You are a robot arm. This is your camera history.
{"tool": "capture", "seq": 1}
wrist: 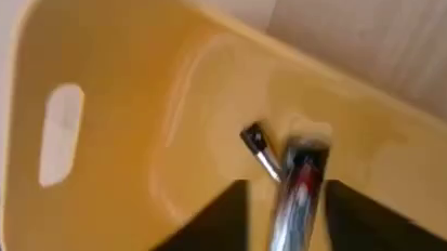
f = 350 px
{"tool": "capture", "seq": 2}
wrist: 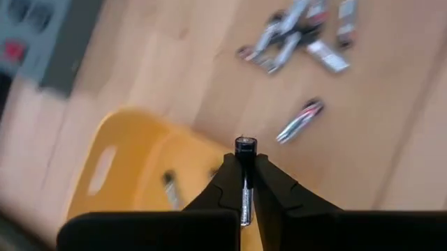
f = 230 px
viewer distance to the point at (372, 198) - 20.2 centimeters
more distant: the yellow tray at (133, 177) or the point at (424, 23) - the yellow tray at (133, 177)
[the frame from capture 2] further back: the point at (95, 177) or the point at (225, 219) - the point at (95, 177)
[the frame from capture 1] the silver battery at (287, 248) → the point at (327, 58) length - 8.1 centimeters
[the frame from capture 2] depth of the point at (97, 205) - 22.2 centimeters
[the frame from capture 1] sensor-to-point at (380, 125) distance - 14.2 centimeters
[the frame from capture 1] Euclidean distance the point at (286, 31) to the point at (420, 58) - 5.6 centimeters
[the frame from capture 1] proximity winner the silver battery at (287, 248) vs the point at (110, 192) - the silver battery at (287, 248)
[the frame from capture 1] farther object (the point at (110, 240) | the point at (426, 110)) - the point at (110, 240)
